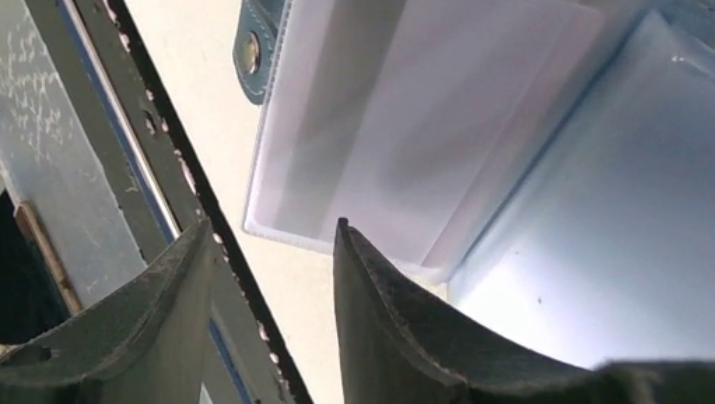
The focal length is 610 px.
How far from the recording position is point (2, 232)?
979 millimetres

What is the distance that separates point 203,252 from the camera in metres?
0.122

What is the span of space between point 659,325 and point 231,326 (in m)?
0.244

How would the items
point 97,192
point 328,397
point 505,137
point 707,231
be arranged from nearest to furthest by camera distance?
1. point 707,231
2. point 505,137
3. point 328,397
4. point 97,192

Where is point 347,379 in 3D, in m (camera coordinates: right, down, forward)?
(-0.002, 0.034, 0.118)

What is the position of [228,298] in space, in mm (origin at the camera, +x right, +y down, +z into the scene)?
(-69, 51, 319)

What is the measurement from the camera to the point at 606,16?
11.4 centimetres

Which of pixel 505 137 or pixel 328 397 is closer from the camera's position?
pixel 505 137

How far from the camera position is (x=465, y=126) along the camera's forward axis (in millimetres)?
135

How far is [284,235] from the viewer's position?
162 mm

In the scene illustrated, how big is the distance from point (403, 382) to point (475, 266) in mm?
95

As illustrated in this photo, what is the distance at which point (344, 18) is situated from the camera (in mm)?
117

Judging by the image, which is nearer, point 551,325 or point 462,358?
point 462,358

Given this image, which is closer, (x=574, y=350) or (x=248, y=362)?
(x=574, y=350)

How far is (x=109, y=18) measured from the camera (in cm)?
29.4

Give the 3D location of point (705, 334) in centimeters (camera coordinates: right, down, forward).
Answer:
(6.5, 2.5, 12.4)

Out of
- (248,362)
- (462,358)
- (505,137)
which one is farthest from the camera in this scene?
(248,362)

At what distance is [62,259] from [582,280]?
607mm

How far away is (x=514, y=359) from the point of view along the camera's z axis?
74 millimetres

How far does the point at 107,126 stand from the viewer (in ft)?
1.142

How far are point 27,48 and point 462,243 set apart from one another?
1.283ft

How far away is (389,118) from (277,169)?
0.031 m

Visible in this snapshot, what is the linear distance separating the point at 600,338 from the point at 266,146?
0.086 m
